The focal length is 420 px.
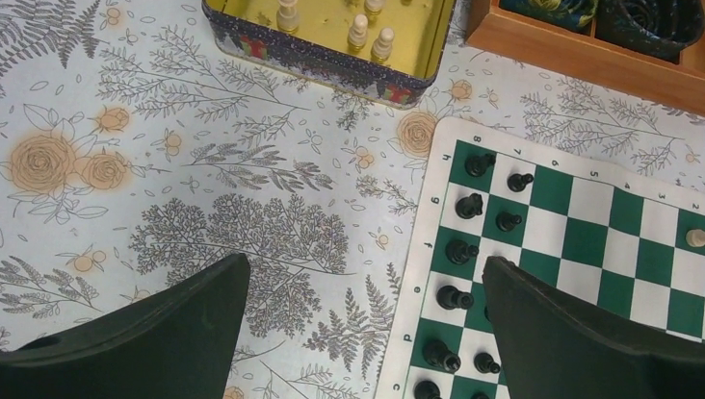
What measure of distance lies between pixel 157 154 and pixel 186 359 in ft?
0.811

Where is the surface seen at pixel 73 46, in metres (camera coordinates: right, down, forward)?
(-0.206, -0.113, 0.318)

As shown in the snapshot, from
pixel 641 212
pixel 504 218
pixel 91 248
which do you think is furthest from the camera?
pixel 641 212

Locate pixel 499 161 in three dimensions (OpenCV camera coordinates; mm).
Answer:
(124, -32, 345)

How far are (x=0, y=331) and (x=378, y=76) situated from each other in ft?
1.007

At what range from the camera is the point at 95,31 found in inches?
12.67

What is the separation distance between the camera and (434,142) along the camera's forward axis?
34.0 cm

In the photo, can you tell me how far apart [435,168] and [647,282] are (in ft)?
0.701

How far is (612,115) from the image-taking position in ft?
1.207

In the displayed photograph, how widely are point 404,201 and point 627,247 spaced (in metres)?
0.203

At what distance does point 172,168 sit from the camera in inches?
12.28

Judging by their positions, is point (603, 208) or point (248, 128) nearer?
point (248, 128)

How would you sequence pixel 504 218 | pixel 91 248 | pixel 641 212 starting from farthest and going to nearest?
1. pixel 641 212
2. pixel 504 218
3. pixel 91 248

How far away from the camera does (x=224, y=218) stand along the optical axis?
1.019 ft

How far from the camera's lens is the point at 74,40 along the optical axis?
0.319 meters

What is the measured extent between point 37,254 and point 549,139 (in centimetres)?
40.4

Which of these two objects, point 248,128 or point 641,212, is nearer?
point 248,128

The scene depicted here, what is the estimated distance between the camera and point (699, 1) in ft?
1.047

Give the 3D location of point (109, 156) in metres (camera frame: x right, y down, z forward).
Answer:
(-0.176, -0.031, 0.308)

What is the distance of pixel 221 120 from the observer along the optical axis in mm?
322

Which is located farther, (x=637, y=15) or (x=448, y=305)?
(x=637, y=15)

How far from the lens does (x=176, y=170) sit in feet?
1.023

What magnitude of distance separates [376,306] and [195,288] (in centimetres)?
22.2
